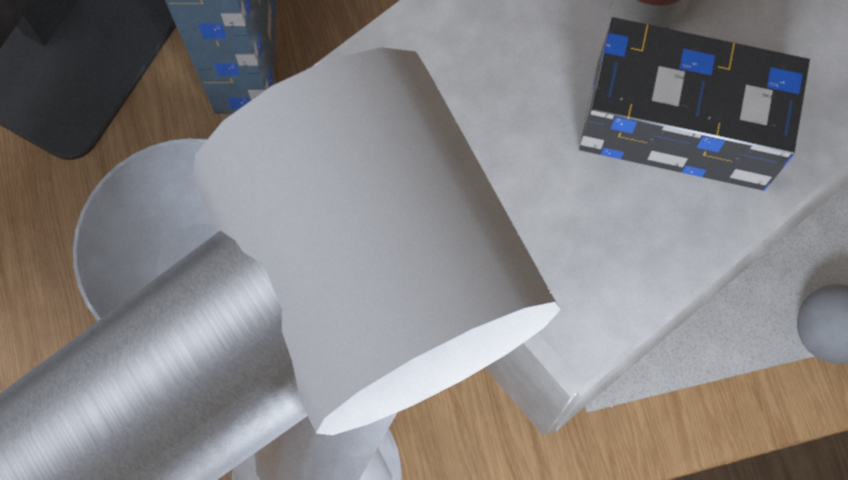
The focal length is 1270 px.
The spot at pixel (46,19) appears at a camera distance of 114.0 cm.
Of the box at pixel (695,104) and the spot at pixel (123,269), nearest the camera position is the box at pixel (695,104).
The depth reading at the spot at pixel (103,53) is 116.0 cm.
